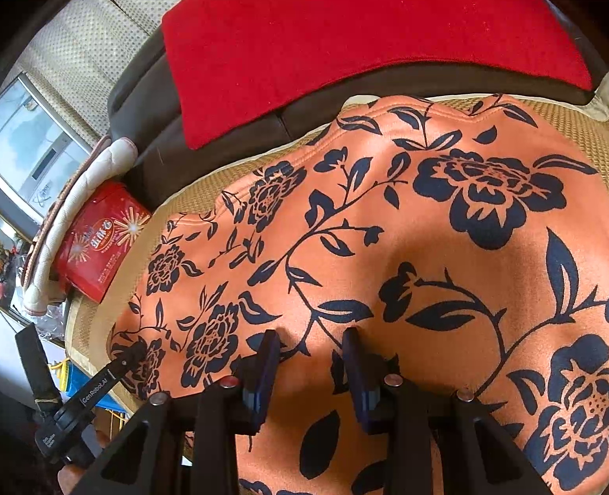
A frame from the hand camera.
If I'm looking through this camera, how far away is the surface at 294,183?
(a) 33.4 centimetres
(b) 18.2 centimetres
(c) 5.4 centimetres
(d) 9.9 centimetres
b
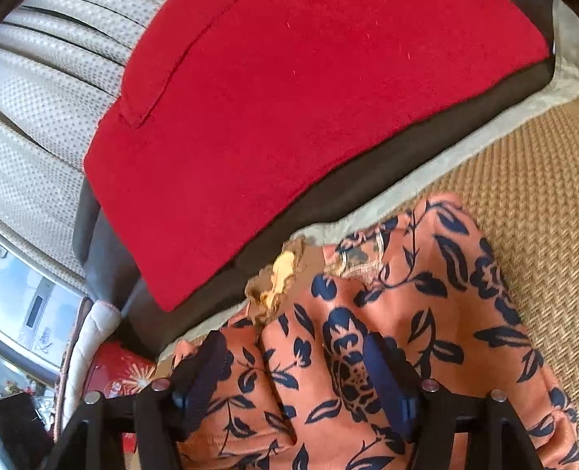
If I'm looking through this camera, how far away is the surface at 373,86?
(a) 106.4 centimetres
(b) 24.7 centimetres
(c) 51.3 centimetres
b
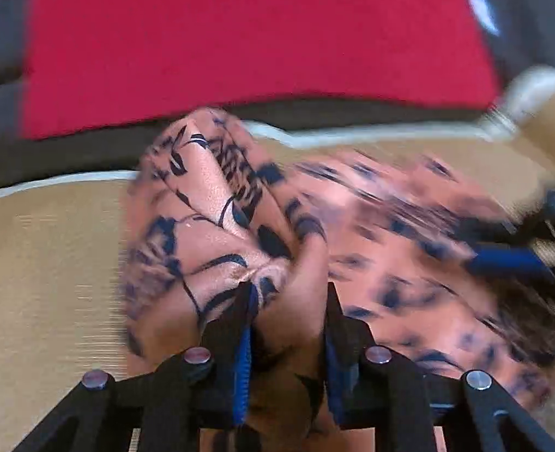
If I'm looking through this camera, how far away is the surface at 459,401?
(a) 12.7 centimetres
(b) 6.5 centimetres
b
